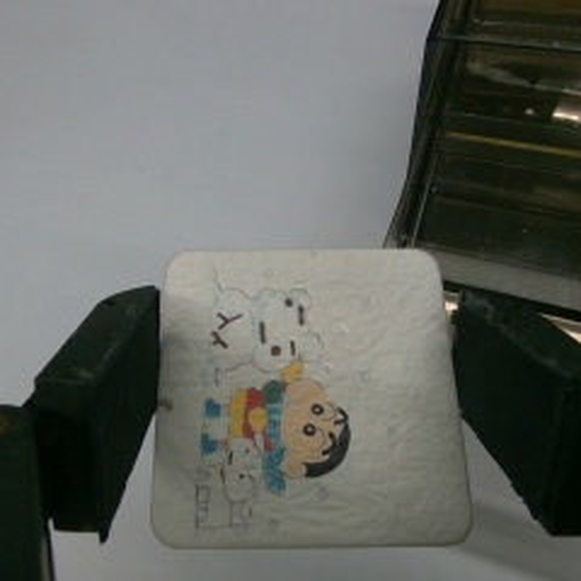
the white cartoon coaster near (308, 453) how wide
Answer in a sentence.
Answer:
The white cartoon coaster near (308, 453) is approximately 4.9 cm in width.
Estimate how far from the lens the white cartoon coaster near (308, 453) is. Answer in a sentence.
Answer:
The depth of the white cartoon coaster near (308, 453) is 8.4 cm.
